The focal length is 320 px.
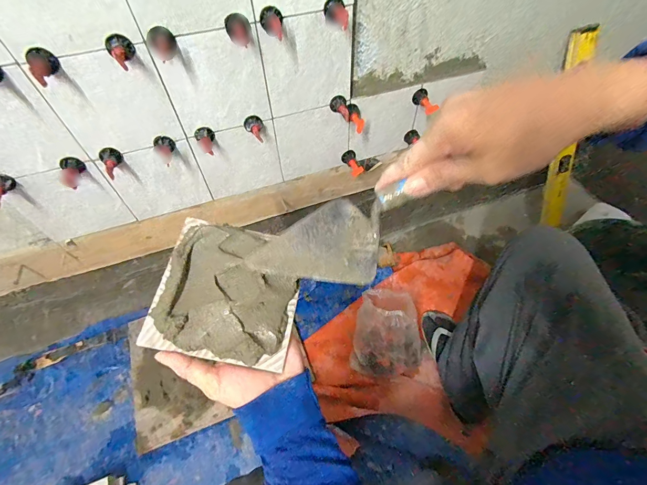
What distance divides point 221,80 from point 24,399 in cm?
93.3

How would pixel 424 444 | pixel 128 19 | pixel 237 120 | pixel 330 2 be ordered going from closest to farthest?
1. pixel 128 19
2. pixel 330 2
3. pixel 237 120
4. pixel 424 444

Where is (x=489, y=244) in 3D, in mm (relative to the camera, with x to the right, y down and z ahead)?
(538, 8, 1041)

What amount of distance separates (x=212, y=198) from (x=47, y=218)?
28.3 cm

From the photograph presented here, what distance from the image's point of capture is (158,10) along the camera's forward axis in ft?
1.338

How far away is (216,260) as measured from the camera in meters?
0.351

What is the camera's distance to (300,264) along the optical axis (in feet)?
1.075

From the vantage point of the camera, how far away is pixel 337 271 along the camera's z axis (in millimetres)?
322

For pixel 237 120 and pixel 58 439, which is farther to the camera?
pixel 58 439

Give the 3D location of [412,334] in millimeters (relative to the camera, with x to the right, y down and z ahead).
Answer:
(205, 212, 740)

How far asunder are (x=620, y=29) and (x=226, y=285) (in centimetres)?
94.3

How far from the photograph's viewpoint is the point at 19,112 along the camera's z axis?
1.439 ft

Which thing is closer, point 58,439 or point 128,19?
point 128,19

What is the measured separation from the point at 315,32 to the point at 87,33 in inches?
11.92

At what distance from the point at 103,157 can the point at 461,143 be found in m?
0.537

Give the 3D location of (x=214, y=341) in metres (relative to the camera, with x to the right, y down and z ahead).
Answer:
(-0.109, 0.099, 0.320)

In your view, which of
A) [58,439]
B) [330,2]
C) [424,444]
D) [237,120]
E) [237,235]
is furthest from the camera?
[58,439]

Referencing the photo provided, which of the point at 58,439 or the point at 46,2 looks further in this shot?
the point at 58,439

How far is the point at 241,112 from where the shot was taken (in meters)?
0.550

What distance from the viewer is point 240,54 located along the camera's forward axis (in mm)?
476

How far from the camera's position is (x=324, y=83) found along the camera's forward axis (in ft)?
1.830

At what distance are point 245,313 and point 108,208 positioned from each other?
43.7 cm

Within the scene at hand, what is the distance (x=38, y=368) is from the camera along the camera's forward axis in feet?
2.757
